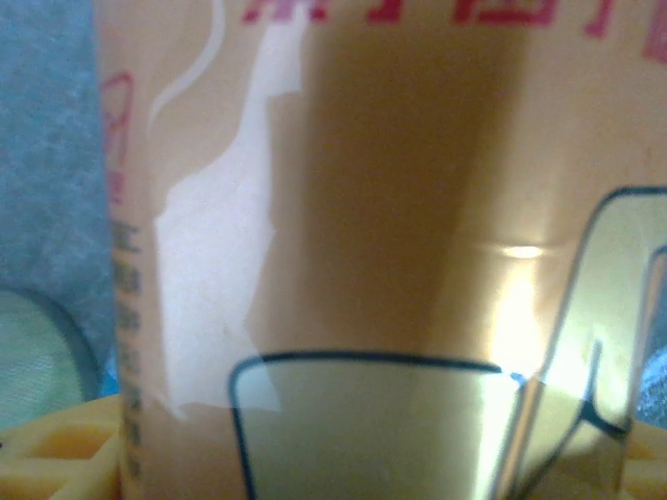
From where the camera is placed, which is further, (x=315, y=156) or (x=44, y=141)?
(x=44, y=141)

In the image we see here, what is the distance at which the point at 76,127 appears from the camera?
13.86 inches

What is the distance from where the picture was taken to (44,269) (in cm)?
36.1

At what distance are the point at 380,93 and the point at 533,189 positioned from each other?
0.86 inches

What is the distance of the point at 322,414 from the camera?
5.1 cm

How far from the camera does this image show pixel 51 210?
360 millimetres

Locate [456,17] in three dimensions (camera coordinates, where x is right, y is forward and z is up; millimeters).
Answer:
(13, 44, 25)

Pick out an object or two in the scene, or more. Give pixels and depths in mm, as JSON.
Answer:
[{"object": "tan label", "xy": [365, 208], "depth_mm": 48}]

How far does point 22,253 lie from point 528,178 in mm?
450

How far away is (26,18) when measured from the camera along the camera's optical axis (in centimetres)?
37.8

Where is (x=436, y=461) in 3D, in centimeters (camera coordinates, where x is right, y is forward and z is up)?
(1.2, 5.0, -2.7)

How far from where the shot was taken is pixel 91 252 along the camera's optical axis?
0.342 meters

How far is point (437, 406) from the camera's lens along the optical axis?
50 mm

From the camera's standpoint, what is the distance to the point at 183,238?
5.4cm

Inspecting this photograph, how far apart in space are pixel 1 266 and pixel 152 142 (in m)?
0.440

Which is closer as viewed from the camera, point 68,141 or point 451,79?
point 451,79

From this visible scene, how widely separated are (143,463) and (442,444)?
4.1cm

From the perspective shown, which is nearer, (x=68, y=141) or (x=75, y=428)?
(x=75, y=428)
